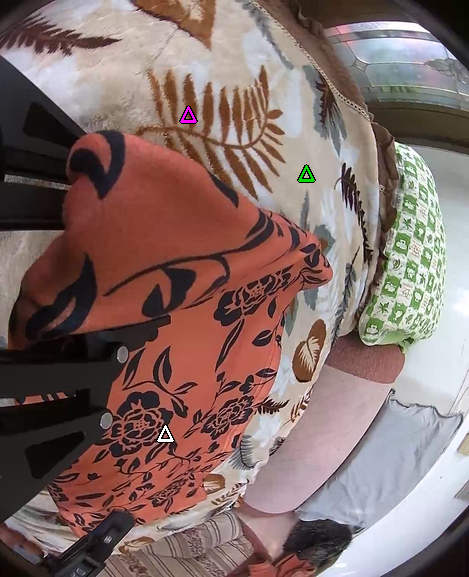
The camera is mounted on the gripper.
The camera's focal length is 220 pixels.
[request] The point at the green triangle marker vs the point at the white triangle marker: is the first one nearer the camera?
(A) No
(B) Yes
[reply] (A) No
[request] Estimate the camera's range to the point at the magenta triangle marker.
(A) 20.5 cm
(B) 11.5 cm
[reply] (B) 11.5 cm
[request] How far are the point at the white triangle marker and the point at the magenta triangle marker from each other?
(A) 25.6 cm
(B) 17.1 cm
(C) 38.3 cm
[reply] (A) 25.6 cm
